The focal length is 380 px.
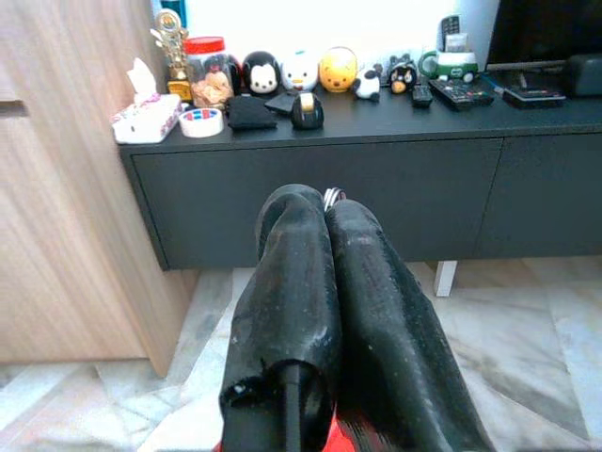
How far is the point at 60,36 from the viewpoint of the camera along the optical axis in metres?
0.643

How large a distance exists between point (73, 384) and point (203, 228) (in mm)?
537

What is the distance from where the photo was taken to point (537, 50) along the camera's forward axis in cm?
89.9

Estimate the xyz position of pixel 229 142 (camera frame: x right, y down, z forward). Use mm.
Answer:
(-139, -156, 785)

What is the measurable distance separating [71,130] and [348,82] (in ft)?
2.166

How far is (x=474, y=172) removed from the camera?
0.802 m

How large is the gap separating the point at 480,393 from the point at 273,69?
0.952 meters

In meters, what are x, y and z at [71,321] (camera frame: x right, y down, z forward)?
(-0.504, 0.234, 0.843)

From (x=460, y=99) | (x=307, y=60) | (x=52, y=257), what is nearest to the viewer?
(x=52, y=257)

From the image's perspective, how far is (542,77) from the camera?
0.928 metres

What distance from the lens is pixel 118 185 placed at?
0.798m

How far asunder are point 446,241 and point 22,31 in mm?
904

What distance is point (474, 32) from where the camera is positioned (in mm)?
1034

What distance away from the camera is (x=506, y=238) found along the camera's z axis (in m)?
0.897

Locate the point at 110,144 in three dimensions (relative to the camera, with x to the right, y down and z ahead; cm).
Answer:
(-38.3, -15.0, 77.4)

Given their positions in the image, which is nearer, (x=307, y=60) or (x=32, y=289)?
(x=32, y=289)

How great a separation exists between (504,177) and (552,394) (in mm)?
521

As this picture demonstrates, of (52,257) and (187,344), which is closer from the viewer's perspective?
(52,257)

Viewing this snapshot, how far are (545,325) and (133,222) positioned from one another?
1091mm

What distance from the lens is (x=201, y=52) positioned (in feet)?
2.892

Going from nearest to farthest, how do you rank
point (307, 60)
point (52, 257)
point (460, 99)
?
point (52, 257) → point (460, 99) → point (307, 60)

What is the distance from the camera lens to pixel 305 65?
0.980m

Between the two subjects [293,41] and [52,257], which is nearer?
[52,257]
